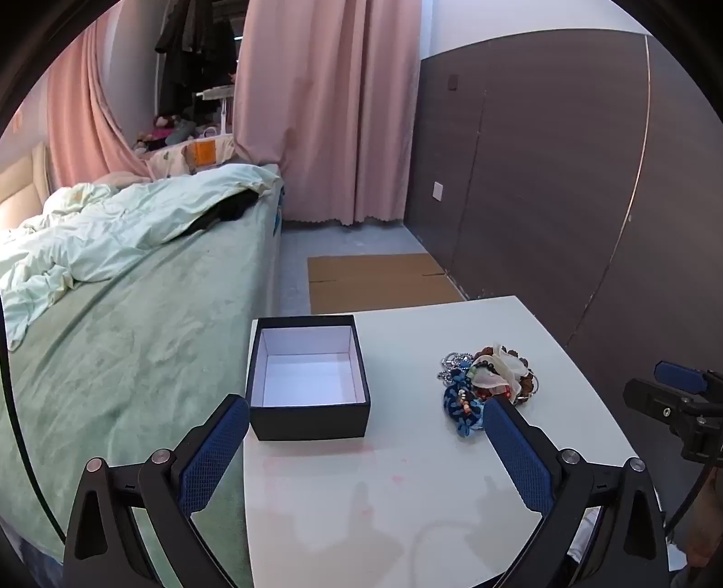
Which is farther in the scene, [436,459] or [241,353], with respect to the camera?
[241,353]

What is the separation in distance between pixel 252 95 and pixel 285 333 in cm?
140.8

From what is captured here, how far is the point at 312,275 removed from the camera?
1309 mm

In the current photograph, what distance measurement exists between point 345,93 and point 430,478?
165.8 centimetres

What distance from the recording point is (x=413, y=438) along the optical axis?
0.24 meters

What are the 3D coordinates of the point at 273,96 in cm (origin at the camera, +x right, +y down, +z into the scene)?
(-46.5, -105.6, 116.5)

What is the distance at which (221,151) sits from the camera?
1.38 m

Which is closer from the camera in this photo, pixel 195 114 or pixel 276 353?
pixel 276 353

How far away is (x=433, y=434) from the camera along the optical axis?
24.6 centimetres

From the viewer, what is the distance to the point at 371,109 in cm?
133.2

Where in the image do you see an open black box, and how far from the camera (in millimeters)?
(308,380), 290 millimeters

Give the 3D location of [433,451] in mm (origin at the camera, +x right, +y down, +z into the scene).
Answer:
(69, 148, 231)

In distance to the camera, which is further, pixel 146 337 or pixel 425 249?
pixel 425 249

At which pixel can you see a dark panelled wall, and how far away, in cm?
[567, 180], 59.7 cm

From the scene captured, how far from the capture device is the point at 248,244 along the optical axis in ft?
1.94

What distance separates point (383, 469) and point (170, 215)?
0.71m

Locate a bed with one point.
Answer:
(116, 326)

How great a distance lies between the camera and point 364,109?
1.33 metres

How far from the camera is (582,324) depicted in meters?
0.60

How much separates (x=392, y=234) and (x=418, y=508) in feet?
5.51
